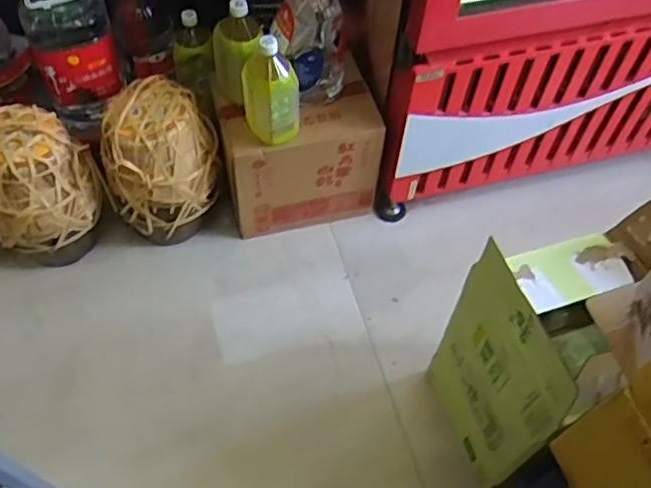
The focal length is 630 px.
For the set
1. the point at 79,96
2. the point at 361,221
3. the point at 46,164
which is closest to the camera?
the point at 46,164

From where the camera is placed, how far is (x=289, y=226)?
4.392 ft

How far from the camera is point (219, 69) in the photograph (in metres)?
1.131

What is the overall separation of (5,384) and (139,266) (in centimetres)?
32.7

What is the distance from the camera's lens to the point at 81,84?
1.150 metres

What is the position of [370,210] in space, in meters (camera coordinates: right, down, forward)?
(0.097, -0.072, 1.366)

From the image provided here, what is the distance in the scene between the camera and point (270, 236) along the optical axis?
1.349 m

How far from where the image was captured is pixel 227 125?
1.141 meters

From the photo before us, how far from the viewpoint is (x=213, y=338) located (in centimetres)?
118.4

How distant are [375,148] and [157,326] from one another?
528 mm

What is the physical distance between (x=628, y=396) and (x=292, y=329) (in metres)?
0.716

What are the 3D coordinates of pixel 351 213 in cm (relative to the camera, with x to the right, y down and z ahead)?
(5.6, -6.6, 136.3)

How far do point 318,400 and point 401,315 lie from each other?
0.234 meters

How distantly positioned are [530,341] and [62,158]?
0.817m

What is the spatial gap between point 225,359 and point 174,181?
1.117 feet

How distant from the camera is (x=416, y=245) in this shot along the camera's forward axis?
134.0cm

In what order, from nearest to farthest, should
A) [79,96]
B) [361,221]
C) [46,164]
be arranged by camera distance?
1. [46,164]
2. [79,96]
3. [361,221]

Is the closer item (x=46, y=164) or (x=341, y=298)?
(x=46, y=164)

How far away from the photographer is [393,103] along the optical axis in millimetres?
1164

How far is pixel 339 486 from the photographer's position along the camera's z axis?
1071 mm

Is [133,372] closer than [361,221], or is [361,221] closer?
[133,372]

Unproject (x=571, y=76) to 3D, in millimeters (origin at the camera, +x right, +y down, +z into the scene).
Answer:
(449, -306, 1174)

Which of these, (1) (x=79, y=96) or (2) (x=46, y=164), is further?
(1) (x=79, y=96)
